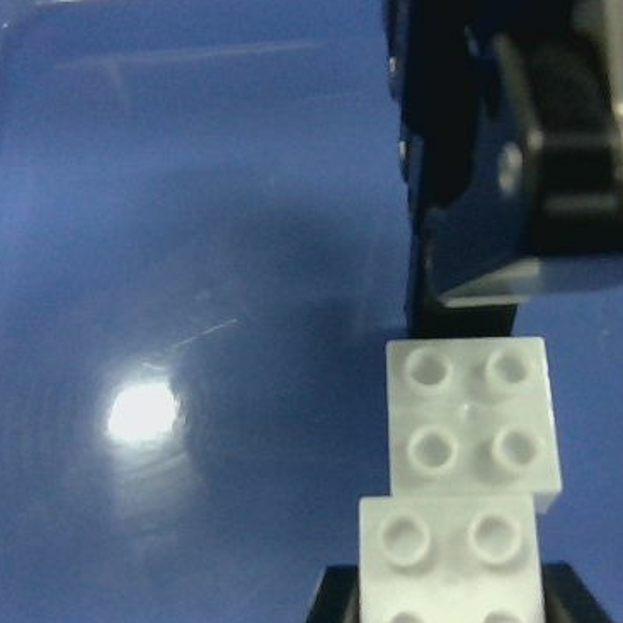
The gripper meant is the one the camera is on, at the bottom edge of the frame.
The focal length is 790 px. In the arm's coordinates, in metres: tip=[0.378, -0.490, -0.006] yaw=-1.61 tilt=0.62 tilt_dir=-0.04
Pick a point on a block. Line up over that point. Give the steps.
Block: pixel (453, 617)
Going straight down, the gripper lands at: (444, 613)
Error right in the image ≈ 0.000 m
Error up in the image ≈ -0.005 m
Image right, in the arm's axes = (cos(yaw), sin(yaw)) = (cos(-1.61), sin(-1.61)) = (-0.039, -0.999)
Image up, in the arm's axes = (-sin(yaw), cos(yaw)) = (0.999, -0.039)
Move = error right · image right + error up · image up = 0.000 · (-0.039, -0.999) + (-0.005) · (0.999, -0.039) = (-0.005, 0.000) m
New position = tip + move = (0.378, -0.490) + (-0.005, 0.000) = (0.373, -0.490) m
Distance to move = √((-0.005)² + 0.000²) = 0.005 m
Lined up already (within 0.02 m)? 0.005 < 0.02, so yes
